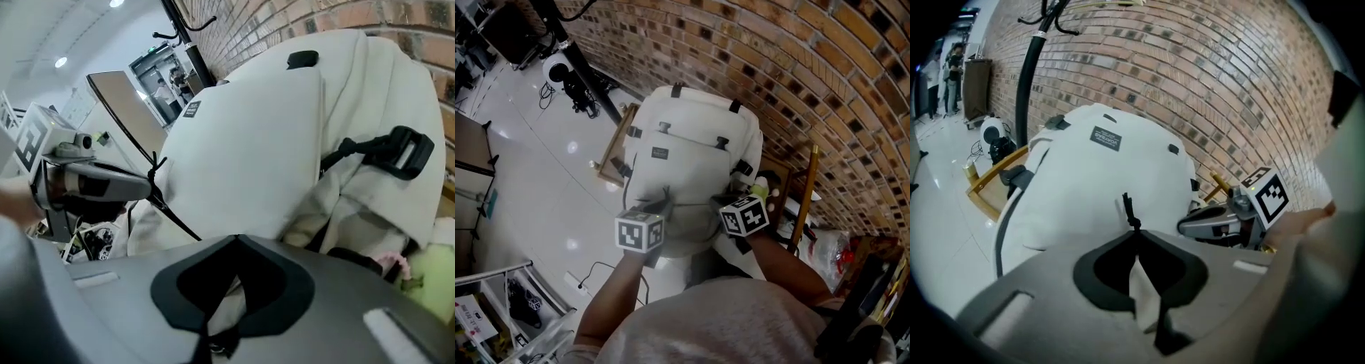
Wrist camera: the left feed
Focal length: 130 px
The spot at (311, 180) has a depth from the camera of 6.6 centimeters.
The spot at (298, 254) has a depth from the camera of 7.1 centimeters.
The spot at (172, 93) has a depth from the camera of 375.3 centimeters.
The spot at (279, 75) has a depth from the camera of 9.4 centimeters.
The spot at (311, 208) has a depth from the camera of 8.2 centimeters.
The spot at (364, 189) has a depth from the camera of 6.1 centimeters.
